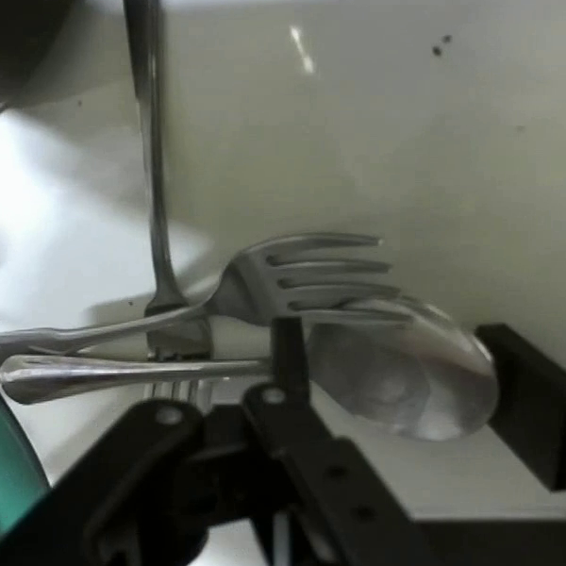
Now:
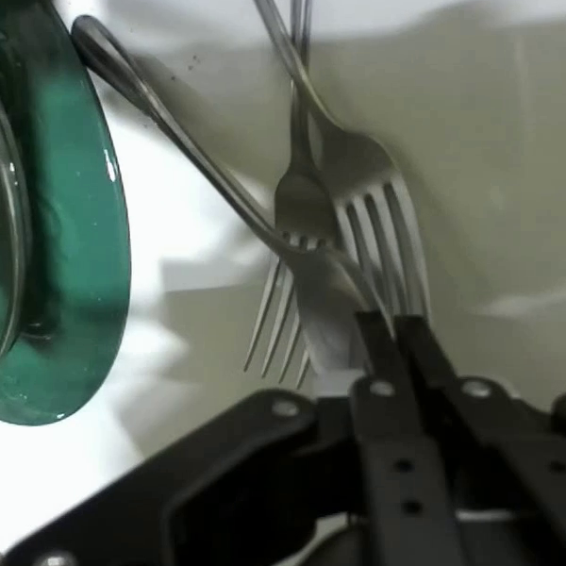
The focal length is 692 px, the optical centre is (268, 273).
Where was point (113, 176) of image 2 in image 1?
[14, 429]
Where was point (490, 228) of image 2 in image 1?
hidden
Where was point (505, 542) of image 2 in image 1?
on the gripper
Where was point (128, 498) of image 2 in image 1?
on the gripper
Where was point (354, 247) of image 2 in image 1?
hidden
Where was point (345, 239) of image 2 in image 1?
hidden
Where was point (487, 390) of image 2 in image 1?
on the gripper
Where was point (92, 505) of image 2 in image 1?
on the gripper
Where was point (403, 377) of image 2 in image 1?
on the gripper
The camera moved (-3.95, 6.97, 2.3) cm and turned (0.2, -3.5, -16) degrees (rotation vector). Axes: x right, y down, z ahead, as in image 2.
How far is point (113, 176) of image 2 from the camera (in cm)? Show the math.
Match in image 1: (14, 429)
Lens distortion: small
With the camera's turn undone = (14, 429) rotated by (-0.2, 3.5, 16) degrees = (28, 359)
Shift in y = 359 - 176 = 183 px
Pixels from centre = 359 - 273 = 86 px
Depth = (focal length * move down - pixels from centre * move ahead) / shift = (692 * 6.97 - 86 * 2.3) / 183 = (4823.24 - 197.8) / 183 = 4625.44 / 183 = 25.3 cm
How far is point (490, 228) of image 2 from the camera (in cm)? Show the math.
Match in image 1: hidden, so can't triangulate
Depth ≈ 18.1 cm
